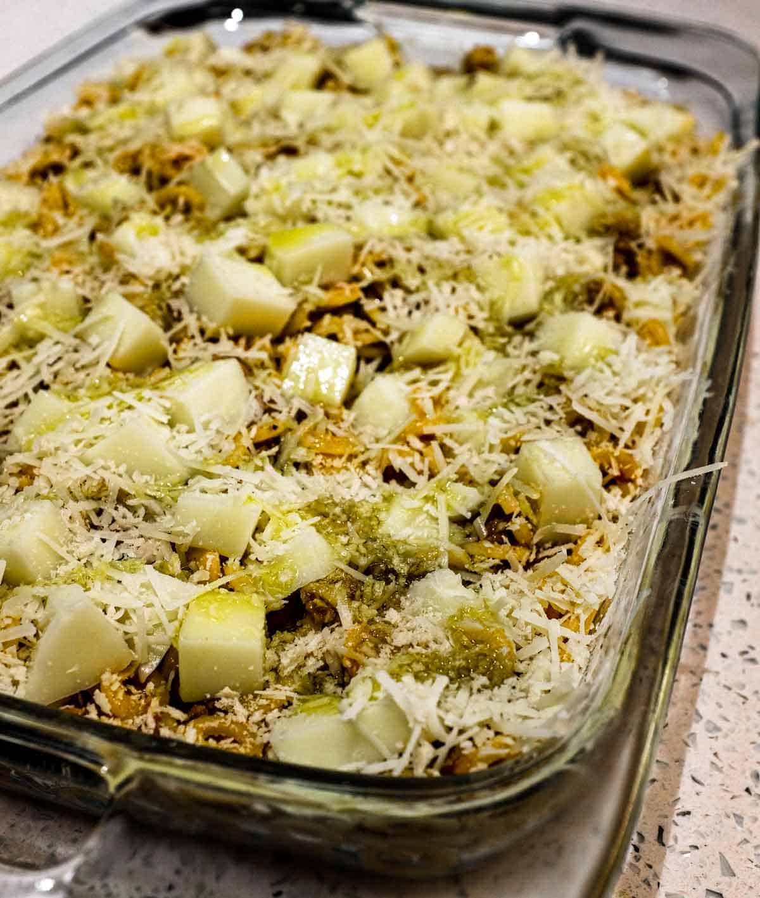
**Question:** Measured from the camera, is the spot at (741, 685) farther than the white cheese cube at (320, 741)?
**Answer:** yep

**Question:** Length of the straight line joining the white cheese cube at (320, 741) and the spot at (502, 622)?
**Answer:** Roughly 5.2 centimetres.

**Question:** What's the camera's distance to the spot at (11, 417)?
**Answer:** Maybe 36.3 centimetres.

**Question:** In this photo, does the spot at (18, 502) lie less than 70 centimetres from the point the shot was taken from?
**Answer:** yep

